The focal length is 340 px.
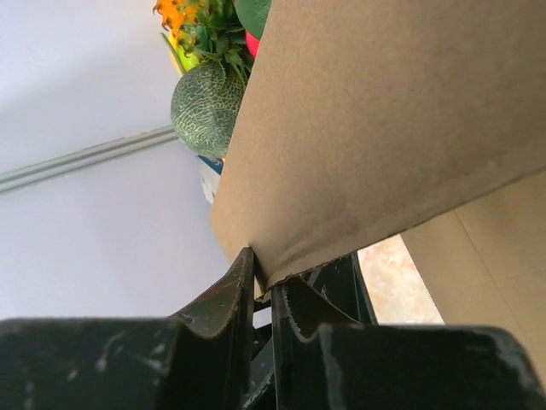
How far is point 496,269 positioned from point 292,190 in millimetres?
214

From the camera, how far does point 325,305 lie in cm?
8.5

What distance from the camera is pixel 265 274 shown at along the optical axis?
0.455 ft

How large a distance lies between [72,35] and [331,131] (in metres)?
0.52

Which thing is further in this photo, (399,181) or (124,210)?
(124,210)

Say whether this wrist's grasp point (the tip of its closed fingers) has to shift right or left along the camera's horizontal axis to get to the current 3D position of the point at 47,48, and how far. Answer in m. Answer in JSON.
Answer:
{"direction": "left", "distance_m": 0.310}

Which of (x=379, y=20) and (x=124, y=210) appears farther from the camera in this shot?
(x=124, y=210)

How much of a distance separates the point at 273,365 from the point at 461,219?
187mm

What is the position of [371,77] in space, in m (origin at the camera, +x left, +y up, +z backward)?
(-0.024, 0.031, -0.080)

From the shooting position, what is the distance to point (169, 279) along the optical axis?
2.430 ft

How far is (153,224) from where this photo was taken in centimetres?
76.5

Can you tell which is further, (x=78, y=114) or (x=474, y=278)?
(x=78, y=114)

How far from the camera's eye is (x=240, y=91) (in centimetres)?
38.8

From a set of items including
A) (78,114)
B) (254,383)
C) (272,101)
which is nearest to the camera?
(272,101)

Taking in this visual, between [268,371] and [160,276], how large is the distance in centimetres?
62.7

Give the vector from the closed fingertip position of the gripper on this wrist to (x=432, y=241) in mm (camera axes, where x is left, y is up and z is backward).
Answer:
(-143, -9, -141)

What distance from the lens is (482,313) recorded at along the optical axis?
26.8 cm

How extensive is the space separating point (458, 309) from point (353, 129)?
27.0 cm

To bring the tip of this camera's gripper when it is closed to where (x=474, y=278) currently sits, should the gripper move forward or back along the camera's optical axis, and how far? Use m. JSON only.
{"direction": "forward", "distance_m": 0.117}

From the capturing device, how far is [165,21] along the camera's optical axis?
0.37 meters

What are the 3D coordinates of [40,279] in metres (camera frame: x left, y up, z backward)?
(0.466, -0.144, -0.663)

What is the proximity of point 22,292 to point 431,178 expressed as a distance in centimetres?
79.7

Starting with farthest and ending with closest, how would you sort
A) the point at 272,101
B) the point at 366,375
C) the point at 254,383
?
the point at 254,383
the point at 272,101
the point at 366,375

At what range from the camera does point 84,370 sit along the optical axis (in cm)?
3.0

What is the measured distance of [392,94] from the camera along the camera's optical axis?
0.249ft

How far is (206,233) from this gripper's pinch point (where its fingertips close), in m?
0.67

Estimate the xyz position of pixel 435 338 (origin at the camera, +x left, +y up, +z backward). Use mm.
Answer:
(-16, -13, -33)
